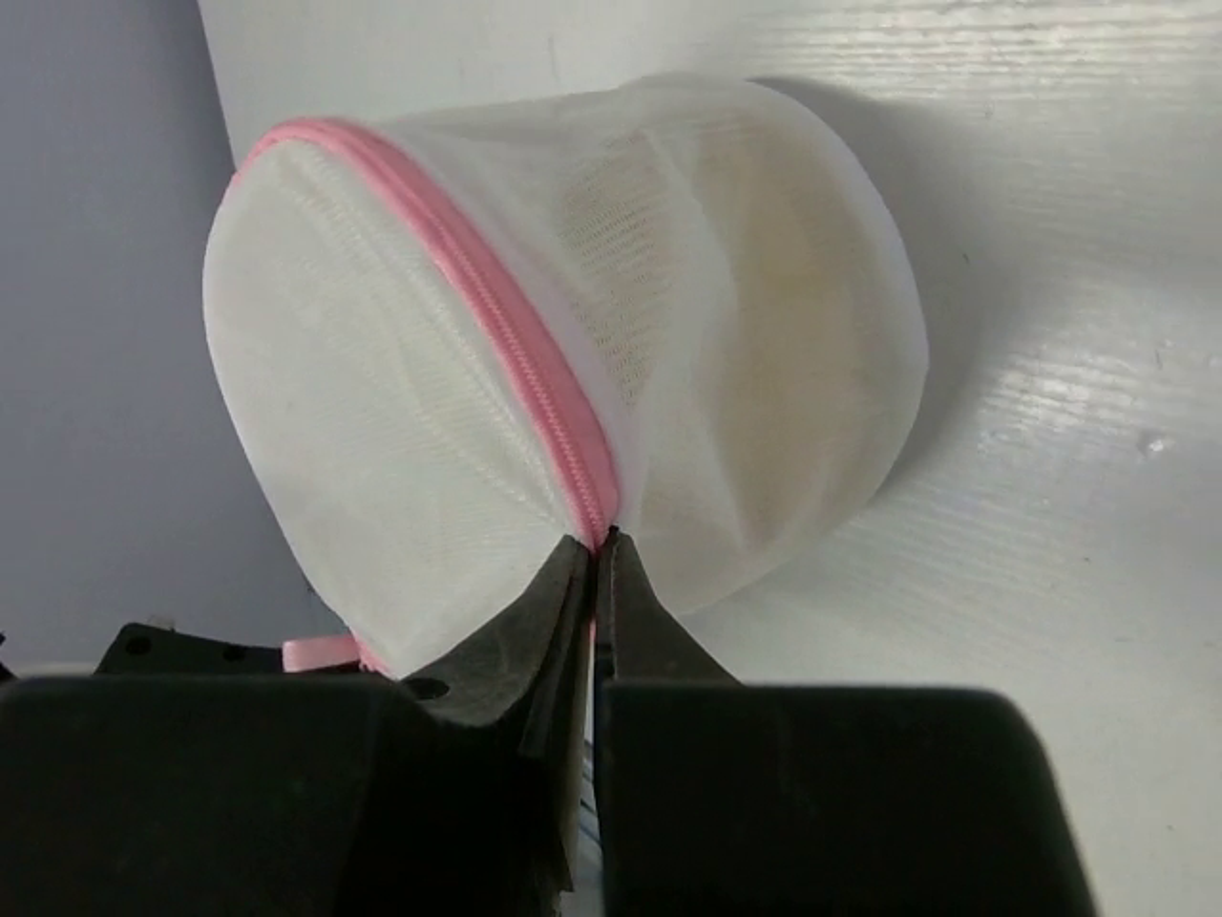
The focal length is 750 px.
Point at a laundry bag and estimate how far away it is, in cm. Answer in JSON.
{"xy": [506, 329], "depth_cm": 13.0}
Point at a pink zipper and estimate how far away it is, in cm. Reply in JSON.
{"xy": [545, 383], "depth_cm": 13.0}
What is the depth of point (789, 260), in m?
0.21
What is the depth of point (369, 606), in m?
0.23
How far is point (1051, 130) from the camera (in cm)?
19.2
